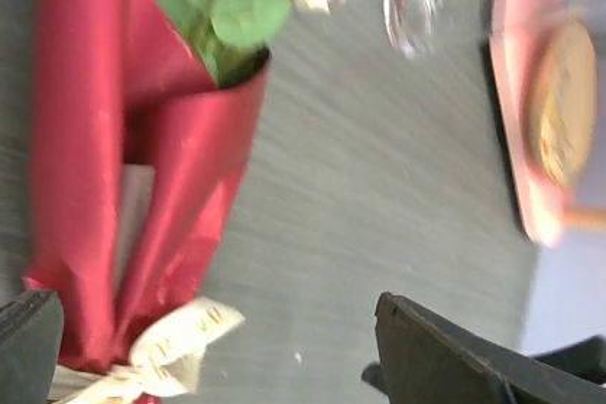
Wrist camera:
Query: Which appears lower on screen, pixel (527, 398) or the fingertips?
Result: pixel (527, 398)
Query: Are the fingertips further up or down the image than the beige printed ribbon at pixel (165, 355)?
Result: up
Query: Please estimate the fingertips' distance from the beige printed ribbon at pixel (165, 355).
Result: 15.7 centimetres
